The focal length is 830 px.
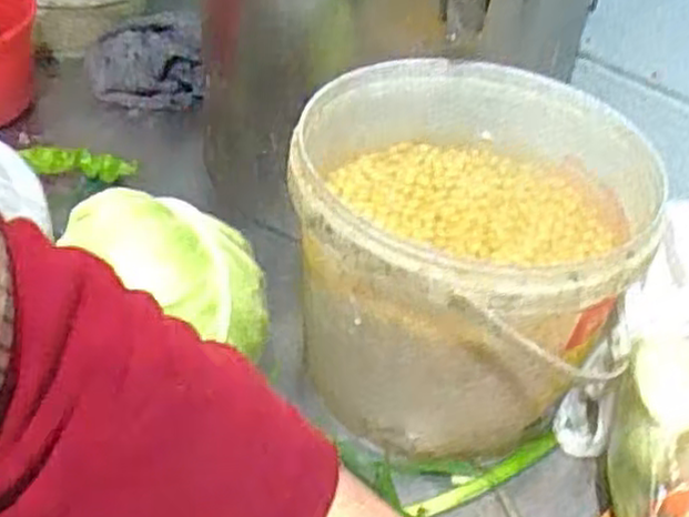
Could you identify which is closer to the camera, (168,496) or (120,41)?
(168,496)

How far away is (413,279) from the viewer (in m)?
0.432

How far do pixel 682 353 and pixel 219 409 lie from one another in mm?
382

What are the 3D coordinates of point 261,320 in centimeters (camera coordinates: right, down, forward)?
(-5.3, 3.9, 53.1)

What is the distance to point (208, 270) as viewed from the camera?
49.9 centimetres

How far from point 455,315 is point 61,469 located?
23.5cm

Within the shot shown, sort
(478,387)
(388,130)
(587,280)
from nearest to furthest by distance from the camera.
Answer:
1. (587,280)
2. (478,387)
3. (388,130)

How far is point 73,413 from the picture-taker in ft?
0.863

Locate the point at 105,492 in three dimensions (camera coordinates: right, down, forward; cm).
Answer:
(-7.6, 7.4, 26.4)

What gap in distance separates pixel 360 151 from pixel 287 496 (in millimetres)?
351

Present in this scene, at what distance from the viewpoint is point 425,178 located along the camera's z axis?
57.6 centimetres

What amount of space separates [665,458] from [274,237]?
0.390 m

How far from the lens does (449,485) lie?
0.542m

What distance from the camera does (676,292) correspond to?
56.8 centimetres

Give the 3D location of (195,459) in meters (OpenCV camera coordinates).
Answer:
(-0.048, 0.065, 0.270)

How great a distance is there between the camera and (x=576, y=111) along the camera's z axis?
57.0cm

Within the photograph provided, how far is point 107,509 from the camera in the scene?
10.37 inches

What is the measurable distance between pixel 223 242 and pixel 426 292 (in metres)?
0.161

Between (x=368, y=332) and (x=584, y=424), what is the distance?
0.196 metres

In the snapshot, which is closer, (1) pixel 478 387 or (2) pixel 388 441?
(1) pixel 478 387

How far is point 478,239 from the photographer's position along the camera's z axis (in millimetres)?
534

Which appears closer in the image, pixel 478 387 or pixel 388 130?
pixel 478 387

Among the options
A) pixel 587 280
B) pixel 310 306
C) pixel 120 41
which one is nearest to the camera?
pixel 587 280
